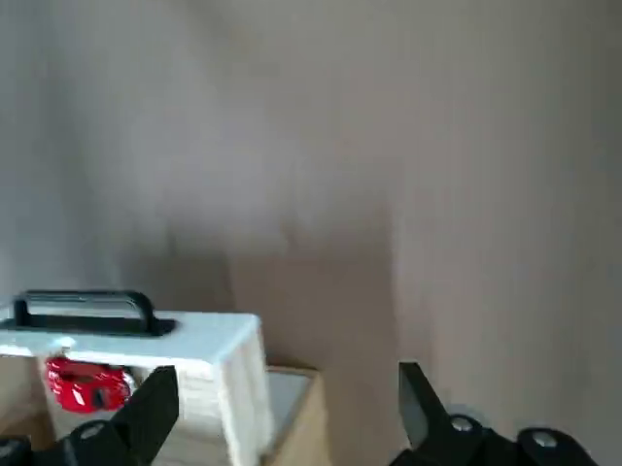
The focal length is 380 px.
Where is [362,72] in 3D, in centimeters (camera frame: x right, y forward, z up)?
(5.0, 36.8, 15.9)

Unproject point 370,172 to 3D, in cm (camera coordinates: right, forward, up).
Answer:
(6.1, 39.1, 6.5)

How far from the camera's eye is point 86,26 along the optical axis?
452 mm

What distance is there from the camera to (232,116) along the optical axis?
423 millimetres

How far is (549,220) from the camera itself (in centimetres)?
35.0

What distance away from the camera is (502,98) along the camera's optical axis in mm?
336

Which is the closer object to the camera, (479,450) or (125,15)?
(479,450)

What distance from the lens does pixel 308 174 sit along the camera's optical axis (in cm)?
41.3

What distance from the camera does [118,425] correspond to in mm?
105

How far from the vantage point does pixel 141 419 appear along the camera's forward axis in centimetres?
11.1

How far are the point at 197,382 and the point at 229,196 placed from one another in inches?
8.30

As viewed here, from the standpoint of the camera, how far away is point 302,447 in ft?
1.323

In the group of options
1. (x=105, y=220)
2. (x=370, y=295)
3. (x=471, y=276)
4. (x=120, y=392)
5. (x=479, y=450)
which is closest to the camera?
(x=479, y=450)

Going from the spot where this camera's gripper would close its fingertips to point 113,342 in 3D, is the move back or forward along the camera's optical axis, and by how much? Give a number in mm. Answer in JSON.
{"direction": "forward", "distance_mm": 177}

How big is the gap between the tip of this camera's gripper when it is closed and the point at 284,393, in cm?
31.0

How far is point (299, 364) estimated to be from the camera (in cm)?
48.3

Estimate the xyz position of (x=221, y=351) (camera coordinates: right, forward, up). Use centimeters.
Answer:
(-7.3, 30.0, -9.4)

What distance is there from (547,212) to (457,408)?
24.1 cm

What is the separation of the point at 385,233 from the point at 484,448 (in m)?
0.321

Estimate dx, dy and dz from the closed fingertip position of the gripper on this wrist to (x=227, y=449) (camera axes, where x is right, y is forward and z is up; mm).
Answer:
(-72, 201, -150)

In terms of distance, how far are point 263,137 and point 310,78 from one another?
8.1cm

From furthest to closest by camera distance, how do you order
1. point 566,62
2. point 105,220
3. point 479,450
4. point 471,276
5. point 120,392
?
point 105,220, point 471,276, point 120,392, point 566,62, point 479,450

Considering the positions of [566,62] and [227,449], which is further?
[227,449]

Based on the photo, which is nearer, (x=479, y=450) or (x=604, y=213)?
(x=479, y=450)

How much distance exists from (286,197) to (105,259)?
304 mm

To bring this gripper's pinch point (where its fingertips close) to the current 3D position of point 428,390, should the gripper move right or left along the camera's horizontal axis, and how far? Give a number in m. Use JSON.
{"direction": "right", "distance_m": 0.044}

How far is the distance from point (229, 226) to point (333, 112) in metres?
0.185
